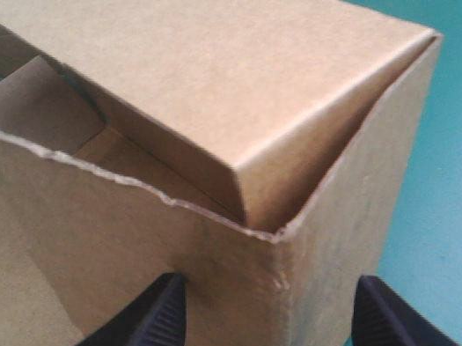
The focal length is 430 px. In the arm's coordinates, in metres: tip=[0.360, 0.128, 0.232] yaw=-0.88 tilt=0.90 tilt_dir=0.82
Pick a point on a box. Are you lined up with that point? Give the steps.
Box: pixel (235, 162)
Going straight down, the gripper lands at: (269, 305)
Gap right in the image ≈ -0.002 m
Gap up in the image ≈ 0.020 m
Image right, in the arm's axes = (cos(yaw), sin(yaw)) = (cos(-0.88), sin(-0.88)) = (0.637, -0.771)
Image up, in the arm's axes = (-sin(yaw), cos(yaw)) = (0.771, 0.637)
Move = gap right × image right + gap up × image up = -0.002 × (0.637, -0.771) + 0.020 × (0.771, 0.637) = (0.014, 0.014) m
Goal = tip + move = (0.360, 0.128) + (0.014, 0.014) = (0.374, 0.142) m
Distance to move = √(0.014² + 0.014²) = 0.01980 m
Lined up (within 0.02 m)? 0.01980 < 0.02, so yes
